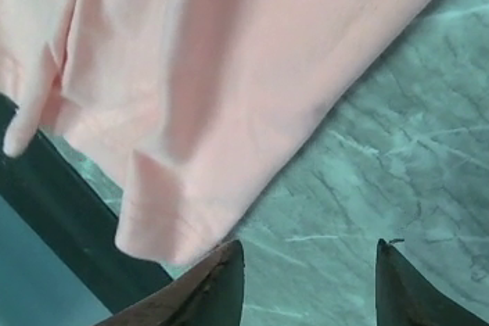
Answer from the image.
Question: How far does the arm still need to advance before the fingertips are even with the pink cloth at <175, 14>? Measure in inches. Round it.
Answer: 3 in in the pointing direction.

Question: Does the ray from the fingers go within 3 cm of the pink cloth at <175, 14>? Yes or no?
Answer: no

